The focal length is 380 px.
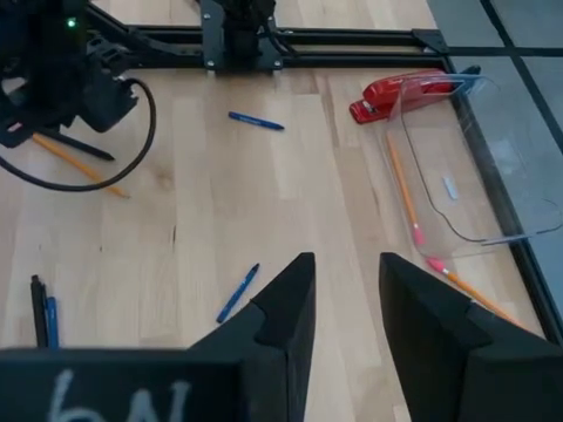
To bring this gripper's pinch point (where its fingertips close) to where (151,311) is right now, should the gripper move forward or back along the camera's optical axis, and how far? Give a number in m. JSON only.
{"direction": "forward", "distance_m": 0.357}

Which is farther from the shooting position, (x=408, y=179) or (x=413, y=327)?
(x=408, y=179)

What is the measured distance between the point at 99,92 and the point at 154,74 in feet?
0.710

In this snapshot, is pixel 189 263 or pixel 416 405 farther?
pixel 189 263

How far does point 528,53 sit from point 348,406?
238.6cm

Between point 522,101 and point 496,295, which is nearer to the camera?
point 496,295

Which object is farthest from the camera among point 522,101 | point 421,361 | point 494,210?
point 522,101

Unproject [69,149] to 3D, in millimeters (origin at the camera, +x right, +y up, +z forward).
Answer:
(-293, 86, 546)

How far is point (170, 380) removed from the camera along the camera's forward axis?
0.114 feet

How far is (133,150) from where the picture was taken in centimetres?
55.6

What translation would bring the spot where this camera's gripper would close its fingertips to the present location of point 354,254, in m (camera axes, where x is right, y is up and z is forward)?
(0.085, -0.043, 0.415)

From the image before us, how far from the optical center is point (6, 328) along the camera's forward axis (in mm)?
442

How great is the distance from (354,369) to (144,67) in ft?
1.795

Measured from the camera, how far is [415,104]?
0.641 m

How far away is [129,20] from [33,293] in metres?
0.465

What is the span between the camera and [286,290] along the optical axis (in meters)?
0.081

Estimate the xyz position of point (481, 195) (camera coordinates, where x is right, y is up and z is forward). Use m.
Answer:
(0.321, 0.025, 0.588)

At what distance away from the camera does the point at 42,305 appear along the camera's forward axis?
1.483 ft

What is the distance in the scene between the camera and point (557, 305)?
0.516 metres

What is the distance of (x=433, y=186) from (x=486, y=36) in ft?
6.575

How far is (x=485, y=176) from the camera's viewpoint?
60.2cm

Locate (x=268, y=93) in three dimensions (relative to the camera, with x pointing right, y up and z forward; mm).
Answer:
(-21, 194, 626)

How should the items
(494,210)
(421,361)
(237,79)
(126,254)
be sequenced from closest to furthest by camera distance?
(421,361) < (126,254) < (494,210) < (237,79)

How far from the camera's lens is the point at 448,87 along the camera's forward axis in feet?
2.105

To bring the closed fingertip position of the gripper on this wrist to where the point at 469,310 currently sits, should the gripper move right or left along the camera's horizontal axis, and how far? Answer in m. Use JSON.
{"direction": "right", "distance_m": 0.019}

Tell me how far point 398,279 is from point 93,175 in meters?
0.528

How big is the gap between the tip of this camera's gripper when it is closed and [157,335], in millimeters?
403
